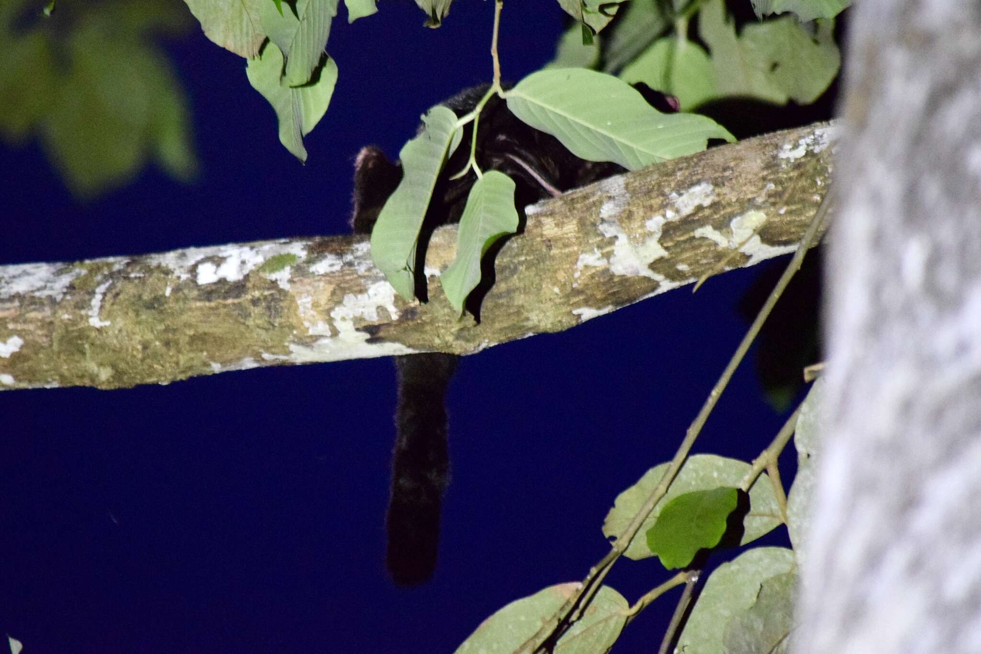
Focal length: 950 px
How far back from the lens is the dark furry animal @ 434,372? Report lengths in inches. 41.1 inches
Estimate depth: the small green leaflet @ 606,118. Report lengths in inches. 24.6 inches
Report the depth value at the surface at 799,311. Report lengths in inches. 46.6 inches
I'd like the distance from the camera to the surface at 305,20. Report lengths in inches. 25.1 inches
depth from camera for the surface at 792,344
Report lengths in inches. 46.7 inches
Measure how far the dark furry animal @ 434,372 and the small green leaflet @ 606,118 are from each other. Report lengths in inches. 18.9 inches
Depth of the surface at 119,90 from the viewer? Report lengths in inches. 48.3 inches
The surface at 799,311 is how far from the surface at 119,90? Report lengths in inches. 35.8 inches
